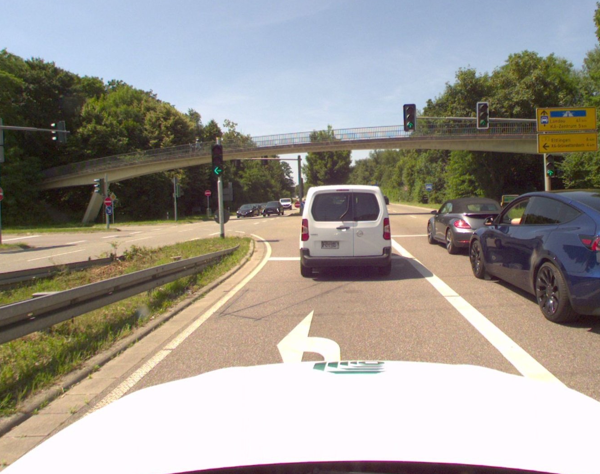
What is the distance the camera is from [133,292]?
19.9 feet

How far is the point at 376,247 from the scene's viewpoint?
8.05 meters

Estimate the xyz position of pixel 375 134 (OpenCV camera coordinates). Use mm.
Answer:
(6391, -8391, 35209)

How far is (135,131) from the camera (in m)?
58.2

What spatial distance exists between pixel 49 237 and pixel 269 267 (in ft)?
79.0

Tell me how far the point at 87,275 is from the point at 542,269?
798 cm

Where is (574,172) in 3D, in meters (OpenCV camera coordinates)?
(19.26, -4.37, 28.53)

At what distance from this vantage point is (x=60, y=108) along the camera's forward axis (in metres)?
53.1

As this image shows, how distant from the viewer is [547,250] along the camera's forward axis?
5052mm

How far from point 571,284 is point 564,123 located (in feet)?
65.9

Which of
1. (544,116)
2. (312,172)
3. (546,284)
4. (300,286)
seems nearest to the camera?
(546,284)

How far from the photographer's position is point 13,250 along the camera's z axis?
66.7ft

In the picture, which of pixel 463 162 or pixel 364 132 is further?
pixel 463 162

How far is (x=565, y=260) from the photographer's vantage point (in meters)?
4.73

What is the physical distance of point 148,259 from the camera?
11326 millimetres

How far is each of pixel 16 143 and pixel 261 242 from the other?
1931 inches

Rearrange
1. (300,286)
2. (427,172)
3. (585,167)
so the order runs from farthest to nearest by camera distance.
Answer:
(427,172) → (585,167) → (300,286)

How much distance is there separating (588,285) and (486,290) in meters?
2.48

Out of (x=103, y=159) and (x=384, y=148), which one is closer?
(x=384, y=148)

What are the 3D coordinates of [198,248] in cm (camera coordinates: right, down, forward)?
(-294, 29, 1348)

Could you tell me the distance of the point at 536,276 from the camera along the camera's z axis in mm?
5486

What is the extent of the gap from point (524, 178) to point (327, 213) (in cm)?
4089
